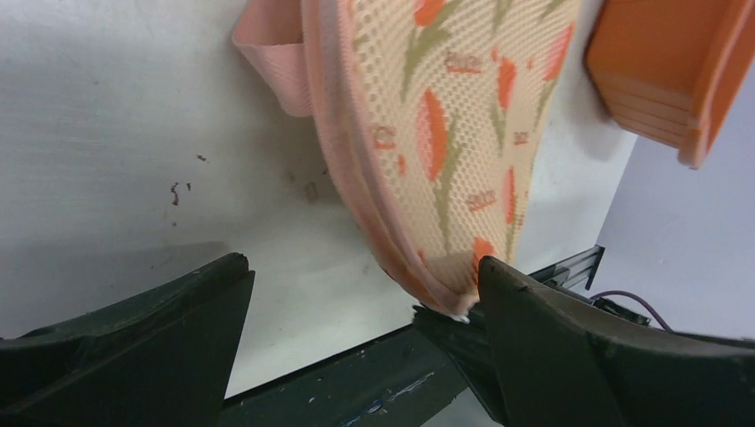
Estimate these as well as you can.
1. How far does the hand need to go straight ahead to be even with the orange plastic bin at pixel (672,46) (mm)? Format: JSON
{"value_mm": 215}
2. pointing line of jaws within 40 mm of the bag at pixel (420,77)
Format: JSON
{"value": false}
3. Side offset from my fingertips to the orange plastic bin (mm)? Format: JSON Positive means left.
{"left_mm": -236}
